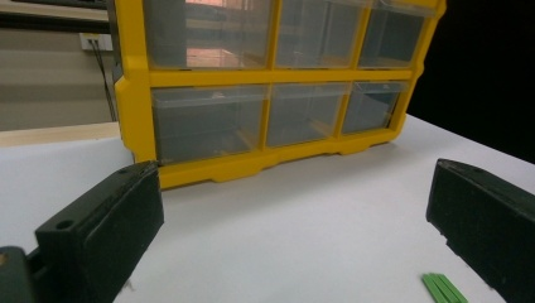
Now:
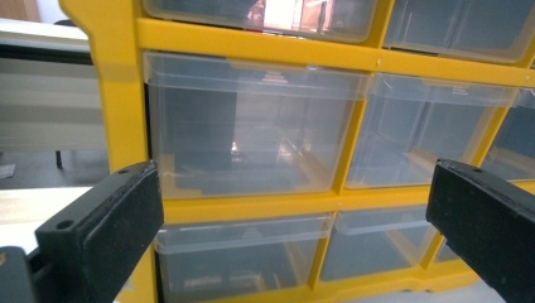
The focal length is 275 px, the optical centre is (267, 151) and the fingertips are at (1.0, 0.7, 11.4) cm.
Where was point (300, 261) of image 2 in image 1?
[250, 136]
